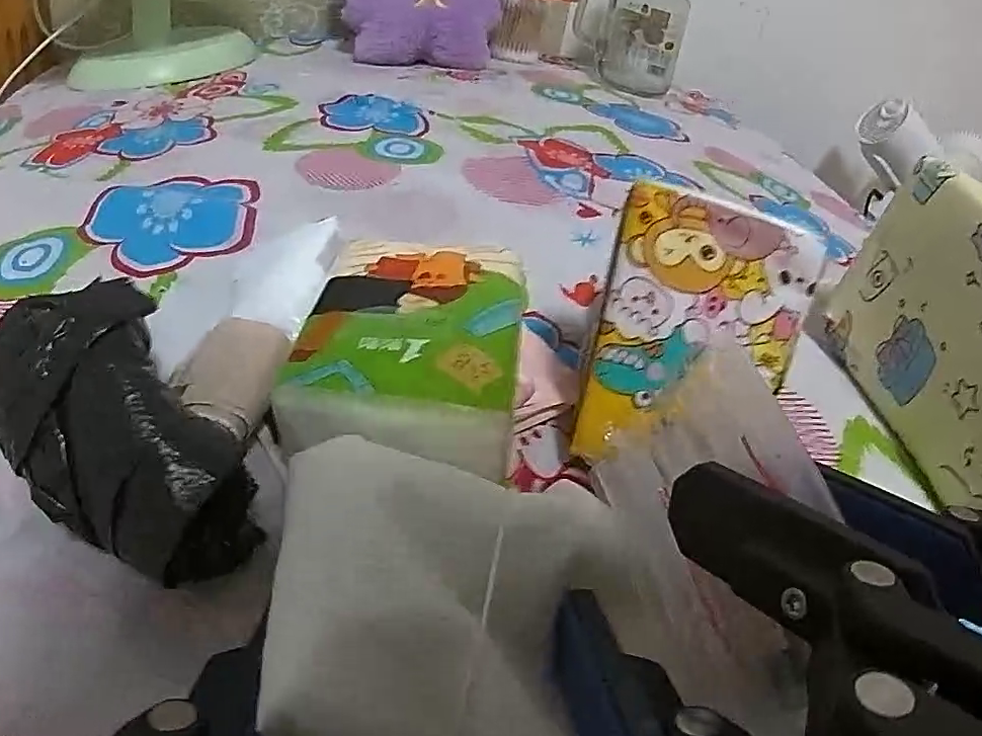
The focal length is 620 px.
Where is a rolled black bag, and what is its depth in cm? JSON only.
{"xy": [112, 419], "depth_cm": 11.6}
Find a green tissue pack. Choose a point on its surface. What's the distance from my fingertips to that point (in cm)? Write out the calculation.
Where the fingertips would meet: pixel (429, 601), depth ≈ 13.1 cm
Green tissue pack: pixel (415, 347), depth ≈ 13.8 cm
Forward = object depth - fingertip depth = 13.8 - 13.1 = 0.7 cm
Right of the fingertips ≈ -0.3 cm
Down from the fingertips ≈ -5.5 cm
Straight-line distance = √(forward² + right² + down²) = √(0.7² + (-0.3)² + (-5.5)²) = 5.6 cm
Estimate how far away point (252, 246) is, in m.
0.228
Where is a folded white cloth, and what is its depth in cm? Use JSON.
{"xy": [424, 621], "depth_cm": 9.1}
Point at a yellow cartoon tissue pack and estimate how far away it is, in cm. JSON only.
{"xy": [688, 310], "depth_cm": 13.6}
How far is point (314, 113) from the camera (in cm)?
34.6
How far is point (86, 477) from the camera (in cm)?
11.6
